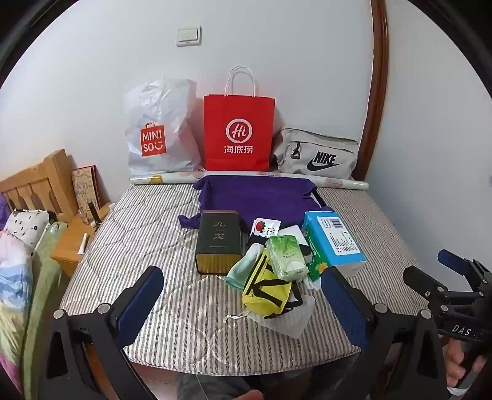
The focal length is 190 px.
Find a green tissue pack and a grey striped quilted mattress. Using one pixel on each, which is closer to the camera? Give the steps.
Green tissue pack: at (286, 254), depth ≈ 29.7 cm
Grey striped quilted mattress: at (185, 335), depth ≈ 24.0 cm
Depths: 24.0 < 29.7
Answer: grey striped quilted mattress
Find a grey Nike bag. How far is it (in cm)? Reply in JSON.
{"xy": [299, 150], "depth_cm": 61.8}
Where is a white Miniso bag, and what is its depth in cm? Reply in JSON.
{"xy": [161, 143], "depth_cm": 50.9}
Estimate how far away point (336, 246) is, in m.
0.329
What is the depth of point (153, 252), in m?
0.368
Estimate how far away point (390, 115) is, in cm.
54.7
